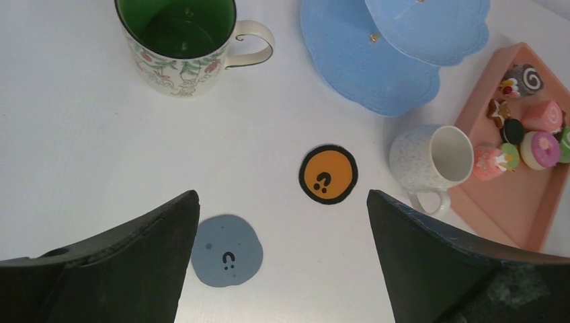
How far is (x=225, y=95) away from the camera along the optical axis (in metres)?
0.368

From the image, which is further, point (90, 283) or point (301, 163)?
point (301, 163)

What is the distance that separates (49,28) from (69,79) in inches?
2.31

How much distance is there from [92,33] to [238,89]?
0.571 ft

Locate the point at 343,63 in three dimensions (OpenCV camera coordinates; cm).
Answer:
(8.6, -14.8, 43.0)

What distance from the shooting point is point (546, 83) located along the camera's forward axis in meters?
0.555

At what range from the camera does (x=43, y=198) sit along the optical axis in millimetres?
292

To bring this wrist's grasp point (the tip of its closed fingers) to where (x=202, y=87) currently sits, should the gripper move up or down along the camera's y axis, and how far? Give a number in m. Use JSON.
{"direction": "up", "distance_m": 0.105}

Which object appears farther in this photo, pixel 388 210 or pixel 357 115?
pixel 357 115

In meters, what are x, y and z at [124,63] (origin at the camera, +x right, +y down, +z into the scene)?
(-0.188, -0.115, 0.333)

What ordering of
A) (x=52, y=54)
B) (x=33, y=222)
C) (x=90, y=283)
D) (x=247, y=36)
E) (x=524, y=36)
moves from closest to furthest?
(x=90, y=283), (x=33, y=222), (x=52, y=54), (x=247, y=36), (x=524, y=36)

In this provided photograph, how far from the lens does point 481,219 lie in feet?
1.455

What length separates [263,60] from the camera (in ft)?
1.134

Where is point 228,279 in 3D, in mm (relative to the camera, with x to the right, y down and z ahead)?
(-69, 139, 342)

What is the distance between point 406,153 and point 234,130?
0.232 m

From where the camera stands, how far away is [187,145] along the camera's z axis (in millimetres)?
346

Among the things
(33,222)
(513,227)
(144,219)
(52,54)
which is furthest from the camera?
(513,227)

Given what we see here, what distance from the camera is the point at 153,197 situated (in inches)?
12.85

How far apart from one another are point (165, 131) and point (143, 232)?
27.2 cm

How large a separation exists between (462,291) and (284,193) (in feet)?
1.025

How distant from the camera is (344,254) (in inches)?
15.64

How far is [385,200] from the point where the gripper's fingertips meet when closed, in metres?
0.051

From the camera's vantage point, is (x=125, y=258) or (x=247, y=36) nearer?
(x=125, y=258)

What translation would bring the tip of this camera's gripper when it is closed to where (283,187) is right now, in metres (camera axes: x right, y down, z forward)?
(-0.002, 0.015, 0.230)

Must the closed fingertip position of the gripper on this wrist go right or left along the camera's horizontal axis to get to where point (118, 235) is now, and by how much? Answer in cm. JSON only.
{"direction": "left", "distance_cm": 5.0}

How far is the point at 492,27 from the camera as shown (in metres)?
0.561

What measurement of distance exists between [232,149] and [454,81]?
0.414 m
